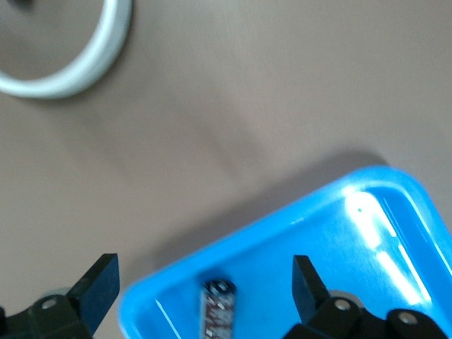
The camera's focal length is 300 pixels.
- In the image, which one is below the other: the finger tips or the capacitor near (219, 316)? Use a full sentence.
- In the image, the capacitor near (219, 316) is below the finger tips.
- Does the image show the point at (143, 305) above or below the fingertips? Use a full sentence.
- In the image, the point at (143, 305) is below the fingertips.
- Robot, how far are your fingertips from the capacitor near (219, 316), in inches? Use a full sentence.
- Distance from the claw tips to the capacitor near (219, 316) is estimated at 3.8 inches.
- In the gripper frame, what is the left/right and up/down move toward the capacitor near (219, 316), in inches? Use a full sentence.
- Aligning the claw with the capacitor near (219, 316) in the end effector's frame takes 0.3 inches right and 2.8 inches down.
